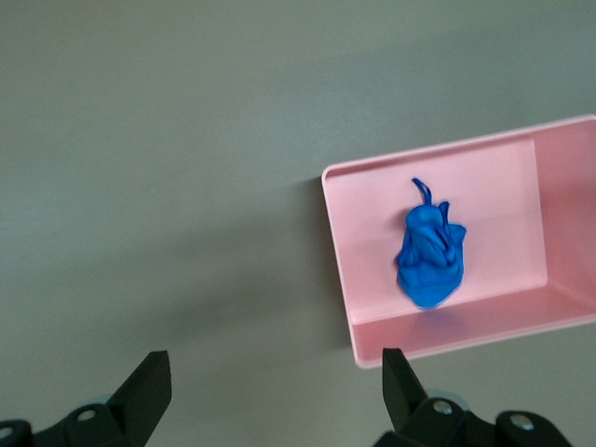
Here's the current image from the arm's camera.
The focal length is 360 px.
- The spot at pixel (16,181) from the pink bin @ (493,176), distance? No need to be exact. Write numbers in words.
- sixty-three centimetres
- If I'm looking through this camera, how far away is the pink bin @ (493,176)? No need to be exact. Write numbers in words.
- forty-nine centimetres
- How much distance lies between the spot at pixel (453,243) and the spot at pixel (72,343), point to point? No need to be exact. Write numbers in words.
- fifty-three centimetres
